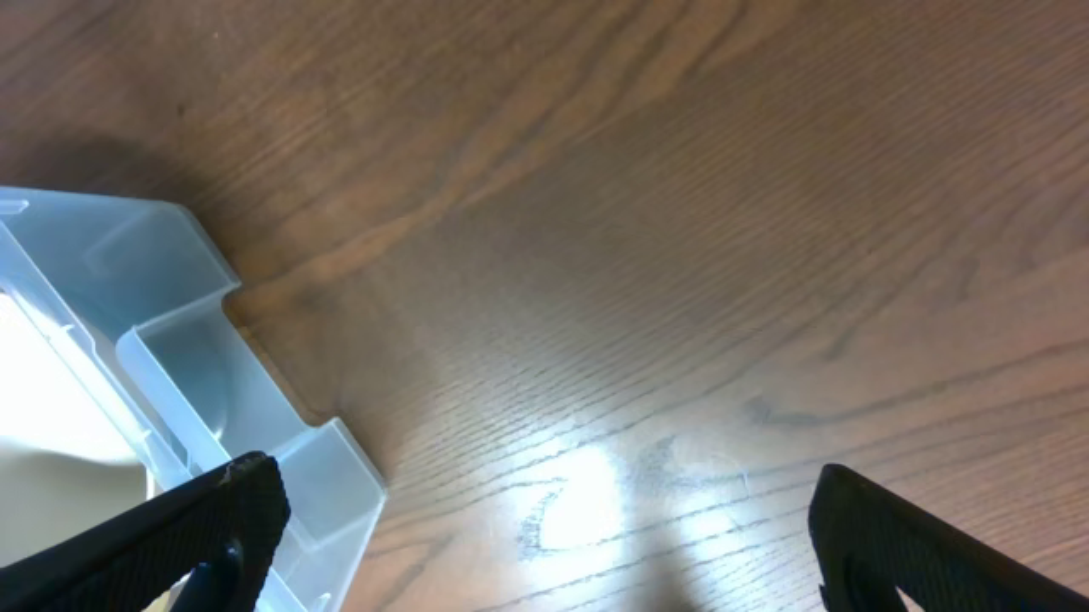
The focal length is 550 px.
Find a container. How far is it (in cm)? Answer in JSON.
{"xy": [119, 279], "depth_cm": 27.7}
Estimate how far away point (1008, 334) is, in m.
0.30
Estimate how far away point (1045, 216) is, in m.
0.29
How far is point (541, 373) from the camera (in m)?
0.34
